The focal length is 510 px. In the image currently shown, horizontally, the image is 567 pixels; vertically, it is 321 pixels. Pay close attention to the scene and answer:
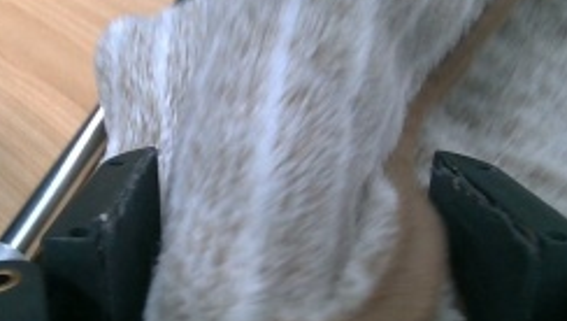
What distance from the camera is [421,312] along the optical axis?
0.079 meters

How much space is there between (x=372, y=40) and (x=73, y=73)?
0.125 meters

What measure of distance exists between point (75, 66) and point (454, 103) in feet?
0.434

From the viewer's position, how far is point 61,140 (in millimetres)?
161

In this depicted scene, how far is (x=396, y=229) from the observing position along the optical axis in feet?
0.287

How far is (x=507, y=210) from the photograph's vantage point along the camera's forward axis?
3.09 inches

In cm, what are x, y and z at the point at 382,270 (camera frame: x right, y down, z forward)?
(1.6, 1.8, 8.2)

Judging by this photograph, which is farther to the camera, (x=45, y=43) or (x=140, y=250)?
(x=45, y=43)

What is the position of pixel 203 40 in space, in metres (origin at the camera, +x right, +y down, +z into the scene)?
(-0.017, -0.025, 0.103)

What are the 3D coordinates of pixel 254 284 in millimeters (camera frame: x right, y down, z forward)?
(-5, 20, 79)

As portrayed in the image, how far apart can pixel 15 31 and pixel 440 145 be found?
0.556 ft

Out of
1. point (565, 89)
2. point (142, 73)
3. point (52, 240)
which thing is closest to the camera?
point (52, 240)

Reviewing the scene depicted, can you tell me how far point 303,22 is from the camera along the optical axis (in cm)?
9.8

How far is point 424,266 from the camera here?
0.083 metres

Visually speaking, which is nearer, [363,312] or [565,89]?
[363,312]

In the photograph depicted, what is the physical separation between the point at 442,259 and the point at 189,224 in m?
0.043

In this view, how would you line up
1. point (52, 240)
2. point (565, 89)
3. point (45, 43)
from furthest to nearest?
point (45, 43)
point (565, 89)
point (52, 240)

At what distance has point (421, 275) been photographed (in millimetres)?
82

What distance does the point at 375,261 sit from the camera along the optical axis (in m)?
0.084

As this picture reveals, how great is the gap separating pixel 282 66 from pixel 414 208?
0.115 feet

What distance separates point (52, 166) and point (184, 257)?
0.299 feet

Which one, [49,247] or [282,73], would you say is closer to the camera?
[49,247]

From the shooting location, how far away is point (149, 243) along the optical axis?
8.7 cm
